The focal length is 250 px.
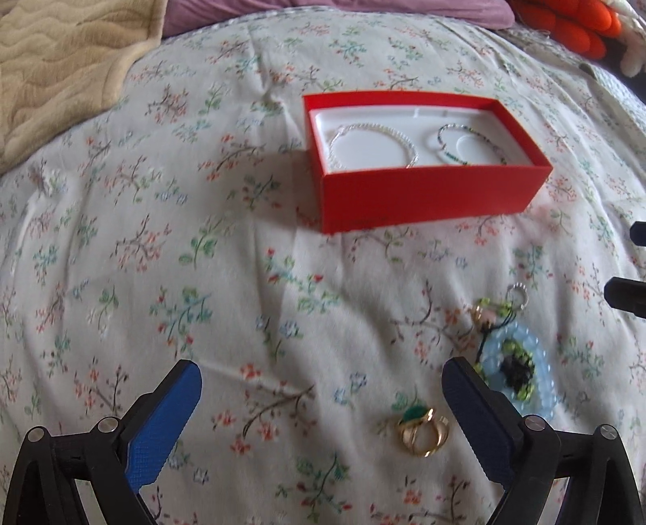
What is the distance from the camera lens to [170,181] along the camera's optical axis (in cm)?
22.5

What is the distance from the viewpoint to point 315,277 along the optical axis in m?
0.189

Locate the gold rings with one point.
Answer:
(422,432)

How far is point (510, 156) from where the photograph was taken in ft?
0.659

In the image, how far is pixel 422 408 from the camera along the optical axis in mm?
146

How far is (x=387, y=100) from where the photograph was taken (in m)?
0.208

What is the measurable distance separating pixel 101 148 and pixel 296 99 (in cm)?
25.3

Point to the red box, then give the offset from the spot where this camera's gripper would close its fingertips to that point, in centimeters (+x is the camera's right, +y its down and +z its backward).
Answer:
(428, 194), offset (6.9, -8.5, -5.1)

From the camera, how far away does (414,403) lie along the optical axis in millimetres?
153

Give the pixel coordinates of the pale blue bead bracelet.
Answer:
(517, 368)

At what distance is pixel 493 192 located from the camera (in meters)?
0.186

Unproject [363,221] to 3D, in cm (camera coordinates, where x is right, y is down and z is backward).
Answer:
(2.7, -3.4, -20.0)

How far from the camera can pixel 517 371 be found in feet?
0.483

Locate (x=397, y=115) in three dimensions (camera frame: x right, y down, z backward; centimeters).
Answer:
(6.0, -12.7, -21.3)

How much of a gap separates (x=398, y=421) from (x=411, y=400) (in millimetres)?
14

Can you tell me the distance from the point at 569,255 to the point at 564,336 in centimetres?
7.1

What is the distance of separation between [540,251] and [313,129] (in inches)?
7.71

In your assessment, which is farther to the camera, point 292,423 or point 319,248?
point 319,248

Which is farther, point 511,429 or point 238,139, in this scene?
point 238,139

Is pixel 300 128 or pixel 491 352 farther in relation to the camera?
pixel 300 128
